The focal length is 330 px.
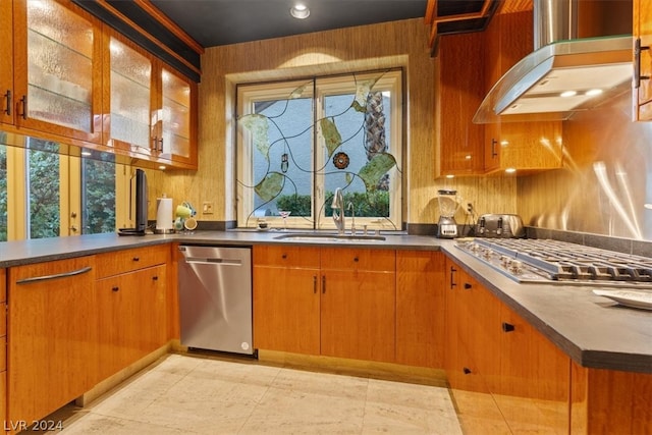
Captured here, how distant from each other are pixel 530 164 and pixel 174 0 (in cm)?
262

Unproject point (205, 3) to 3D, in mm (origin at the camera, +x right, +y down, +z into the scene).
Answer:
(-862, -1528, 2328)

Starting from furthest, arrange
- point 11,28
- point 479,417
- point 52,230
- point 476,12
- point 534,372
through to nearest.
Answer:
point 52,230, point 476,12, point 11,28, point 479,417, point 534,372

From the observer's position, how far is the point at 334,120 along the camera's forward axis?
2.94 meters

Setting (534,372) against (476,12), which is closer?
(534,372)

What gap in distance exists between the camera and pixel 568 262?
1107 millimetres

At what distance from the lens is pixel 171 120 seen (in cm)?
273

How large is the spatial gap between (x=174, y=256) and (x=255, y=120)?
4.77 feet

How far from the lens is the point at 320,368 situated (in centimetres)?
226

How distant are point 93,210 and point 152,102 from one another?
1073mm

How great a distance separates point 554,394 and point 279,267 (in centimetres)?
175

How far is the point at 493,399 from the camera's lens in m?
1.10

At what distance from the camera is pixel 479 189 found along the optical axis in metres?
2.48

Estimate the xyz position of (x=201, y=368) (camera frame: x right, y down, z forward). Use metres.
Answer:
(-0.86, 1.04, 2.24)

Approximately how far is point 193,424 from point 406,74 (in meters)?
2.82

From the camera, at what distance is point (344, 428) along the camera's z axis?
1.63 m

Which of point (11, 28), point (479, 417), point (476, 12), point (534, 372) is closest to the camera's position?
point (534, 372)

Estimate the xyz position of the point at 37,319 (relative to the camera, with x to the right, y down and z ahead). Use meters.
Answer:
(-1.32, 0.47, 1.49)

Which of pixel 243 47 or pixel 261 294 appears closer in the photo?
pixel 261 294

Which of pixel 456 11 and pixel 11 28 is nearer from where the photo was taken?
pixel 11 28

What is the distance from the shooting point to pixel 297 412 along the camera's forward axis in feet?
5.79

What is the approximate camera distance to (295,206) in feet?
9.89

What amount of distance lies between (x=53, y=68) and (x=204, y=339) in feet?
6.27
